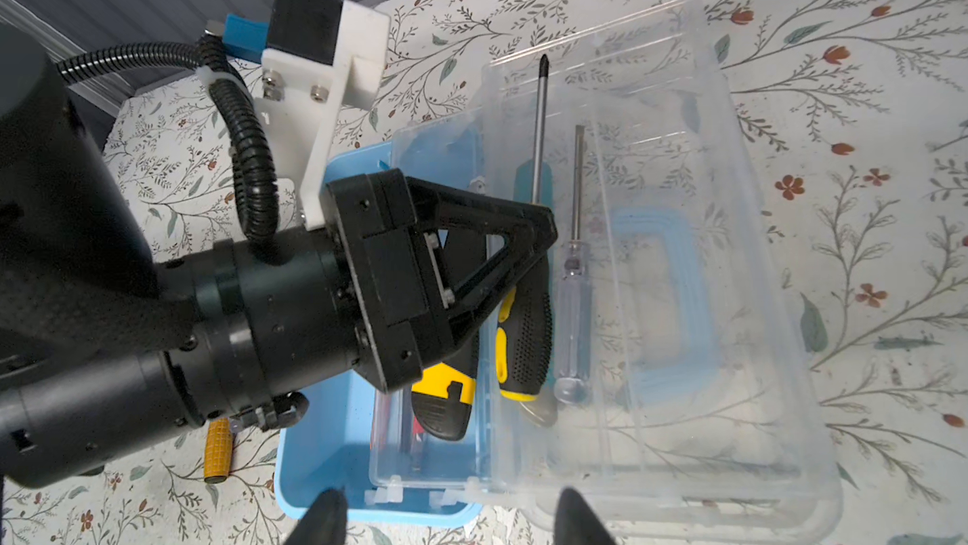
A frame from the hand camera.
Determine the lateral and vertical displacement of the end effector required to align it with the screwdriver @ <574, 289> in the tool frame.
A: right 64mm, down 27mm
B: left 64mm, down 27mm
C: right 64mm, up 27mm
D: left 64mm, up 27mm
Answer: A
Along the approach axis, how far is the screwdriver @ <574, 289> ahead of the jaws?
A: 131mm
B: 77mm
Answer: A
